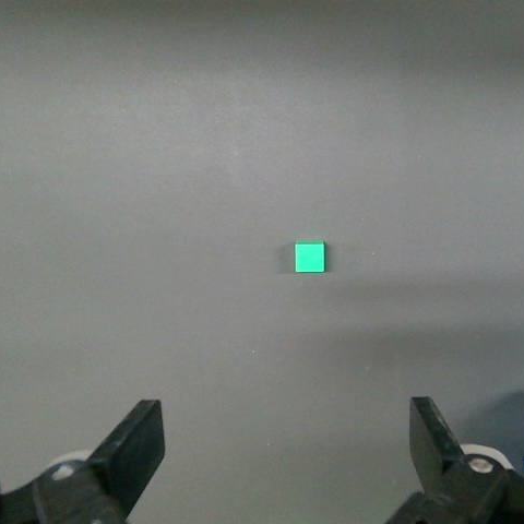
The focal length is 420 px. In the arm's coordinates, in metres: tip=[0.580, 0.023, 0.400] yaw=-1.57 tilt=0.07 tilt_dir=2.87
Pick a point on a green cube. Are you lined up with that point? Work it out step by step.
Green cube: pixel (309, 251)
Where the gripper would land: (312, 268)
Offset right in the picture ≈ -0.003 m
Offset up in the picture ≈ 0.022 m
Picture right, in the arm's axes = (cos(yaw), sin(yaw)) = (cos(-1.57), sin(-1.57)) = (0.001, -1.000)
Picture up, in the arm's axes = (-sin(yaw), cos(yaw)) = (1.000, 0.001)
Move = offset right · picture right + offset up · picture up = -0.003 · (0.001, -1.000) + 0.022 · (1.000, 0.001) = (0.022, 0.003) m
New position = tip + move = (0.580, 0.023) + (0.022, 0.003) = (0.602, 0.026) m
Length of the move = √(0.022² + 0.003²) = 0.022 m
Lined up (within 0.02 m)? 0.022 ≥ 0.02, so no
